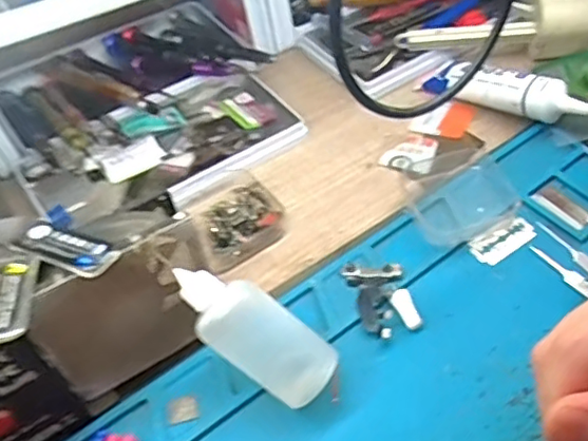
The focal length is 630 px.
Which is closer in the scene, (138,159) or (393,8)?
(138,159)

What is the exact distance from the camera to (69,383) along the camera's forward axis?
0.316 metres

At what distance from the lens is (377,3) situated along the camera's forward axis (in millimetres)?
533

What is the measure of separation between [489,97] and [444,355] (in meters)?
0.198

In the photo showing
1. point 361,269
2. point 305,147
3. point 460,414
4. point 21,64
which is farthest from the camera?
point 21,64

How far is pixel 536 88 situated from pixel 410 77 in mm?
108

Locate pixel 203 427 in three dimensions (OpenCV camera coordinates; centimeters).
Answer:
(-4.3, 10.2, 31.8)

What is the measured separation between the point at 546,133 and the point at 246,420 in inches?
10.70

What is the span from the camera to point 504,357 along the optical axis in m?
0.316

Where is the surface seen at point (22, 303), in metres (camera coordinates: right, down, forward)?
(-0.106, 0.033, 0.273)

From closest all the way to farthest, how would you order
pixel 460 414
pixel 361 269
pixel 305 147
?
1. pixel 460 414
2. pixel 361 269
3. pixel 305 147

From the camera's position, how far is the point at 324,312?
352 mm

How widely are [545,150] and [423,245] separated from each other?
118mm

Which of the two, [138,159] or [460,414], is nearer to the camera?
[460,414]

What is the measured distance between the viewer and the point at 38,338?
29.2 centimetres

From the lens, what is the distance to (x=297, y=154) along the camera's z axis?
44.6cm

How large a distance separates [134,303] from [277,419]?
8.8 cm

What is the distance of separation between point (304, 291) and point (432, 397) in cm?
9.5

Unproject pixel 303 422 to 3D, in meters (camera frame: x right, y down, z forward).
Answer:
(0.005, 0.100, 0.311)

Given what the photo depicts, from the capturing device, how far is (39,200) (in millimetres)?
440

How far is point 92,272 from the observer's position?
0.279 meters

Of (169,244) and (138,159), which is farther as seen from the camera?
(138,159)

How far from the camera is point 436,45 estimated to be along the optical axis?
48.2cm
